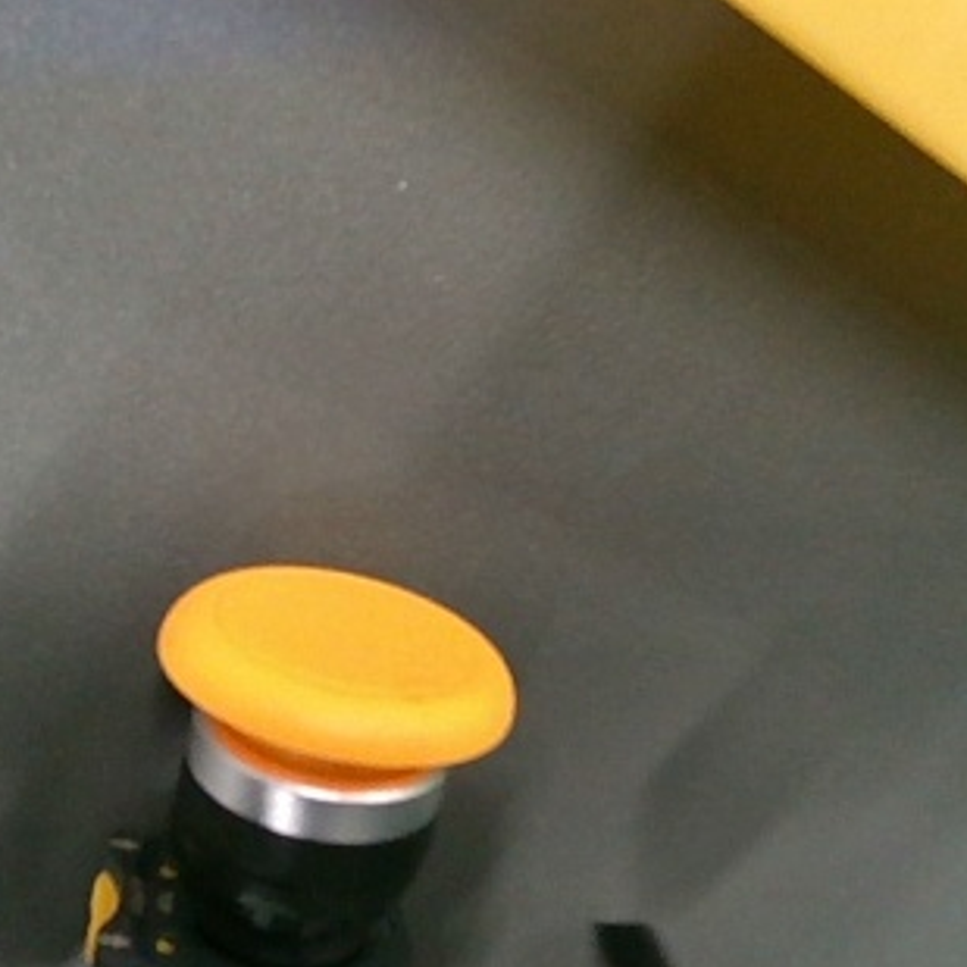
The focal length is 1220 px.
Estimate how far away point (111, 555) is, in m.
0.145
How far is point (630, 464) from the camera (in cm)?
15.1
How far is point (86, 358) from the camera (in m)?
0.138
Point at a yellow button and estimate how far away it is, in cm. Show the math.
Position in the image: (339, 671)
Endpoints: (161, 648), (515, 695)
Apparent size = √((515 − 161)² + (695 − 648)²) = 357 px
Actual size ≈ 3.8 cm
Depth = focal length × actual size ÷ apparent size = 1220 × 3.8 ÷ 357 = 13.0 cm
